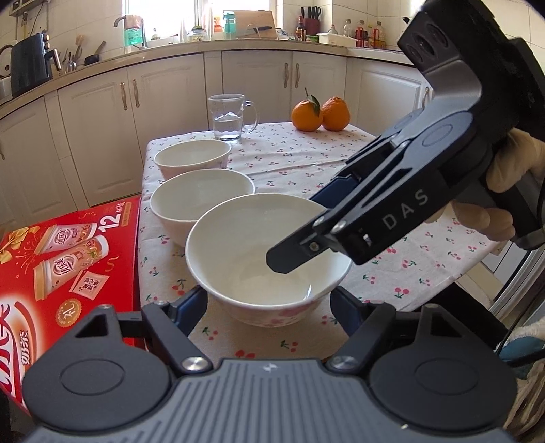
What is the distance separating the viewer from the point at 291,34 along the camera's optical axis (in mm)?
1428

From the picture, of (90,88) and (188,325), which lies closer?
(188,325)

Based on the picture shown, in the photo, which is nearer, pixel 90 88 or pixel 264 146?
pixel 264 146

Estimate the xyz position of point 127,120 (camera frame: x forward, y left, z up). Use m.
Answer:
(1.015, 0.694, 0.531)

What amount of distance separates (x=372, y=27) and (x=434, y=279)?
77.13 inches

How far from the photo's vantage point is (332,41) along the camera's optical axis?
3.830 ft

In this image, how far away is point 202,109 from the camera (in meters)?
1.149

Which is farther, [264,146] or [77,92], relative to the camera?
[77,92]

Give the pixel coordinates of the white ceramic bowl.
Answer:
[259,252]

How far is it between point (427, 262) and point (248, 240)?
7.87 inches

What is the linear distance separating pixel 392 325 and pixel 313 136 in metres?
0.568

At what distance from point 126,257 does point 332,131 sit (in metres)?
0.574

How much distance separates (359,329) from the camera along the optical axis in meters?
0.076

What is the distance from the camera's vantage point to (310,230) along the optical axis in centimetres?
12.4

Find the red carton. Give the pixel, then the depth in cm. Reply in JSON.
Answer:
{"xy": [65, 269], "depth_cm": 25.9}

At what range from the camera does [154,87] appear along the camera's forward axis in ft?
3.215

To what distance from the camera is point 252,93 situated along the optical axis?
1.196 m

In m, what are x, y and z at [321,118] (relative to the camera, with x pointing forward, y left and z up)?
(0.585, -0.128, 0.277)

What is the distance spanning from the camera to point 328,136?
58.3 cm
